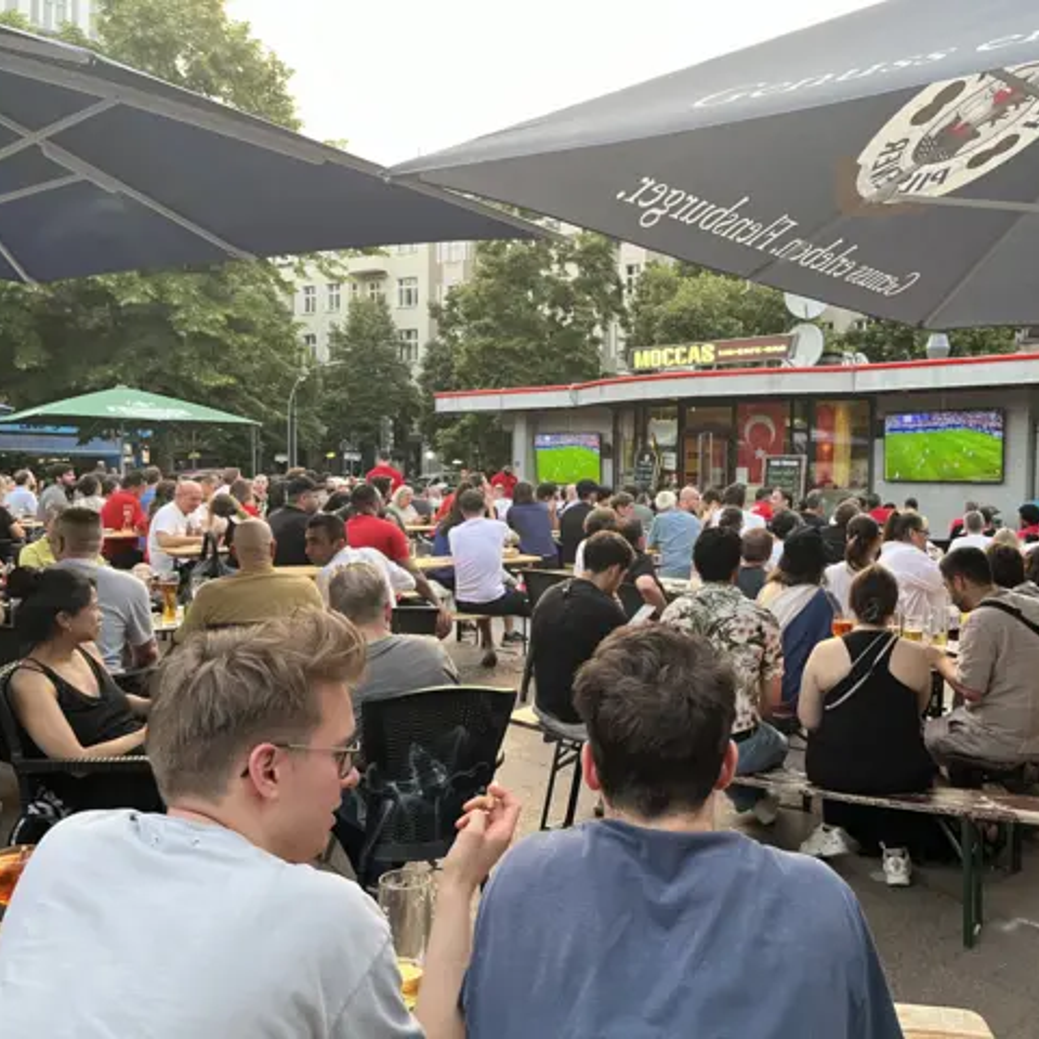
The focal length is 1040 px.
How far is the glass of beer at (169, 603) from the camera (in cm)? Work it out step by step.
Endpoints: (167, 577), (167, 624)
Real size ≈ 29.7 cm
Apparent size = 624 - 577 = 47 px
Depth = focal length · real size / apparent size = 1040 · 29.7 / 47 = 657.2 cm
